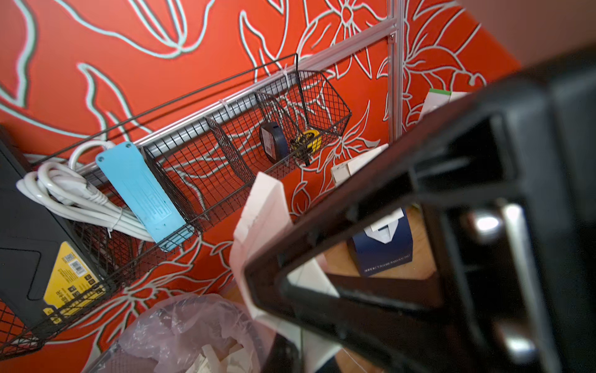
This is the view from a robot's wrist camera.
How much distance separates the camera from pixel x=260, y=183?
It's 3.2 in away.

Find the difference in distance from the camera, pixel x=441, y=67 versus pixel x=384, y=273.
Just about 4.7 in.

Not the pixel distance, the real one: how far is pixel x=260, y=183 from pixel x=384, y=117?
roughly 31.1 in

Could you estimate how far pixel x=334, y=45 is from the camera?
It's roughly 20.7 in from the lens.

Please identify which of pixel x=391, y=108 and pixel x=355, y=81 is nearest the camera.
The nearer one is pixel x=355, y=81.

Could you estimate how far pixel x=384, y=117 is from the camera?
That's 30.3 in.

For the log: distance between pixel x=391, y=108 and pixel x=334, y=45?
Estimated: 13.7 in.

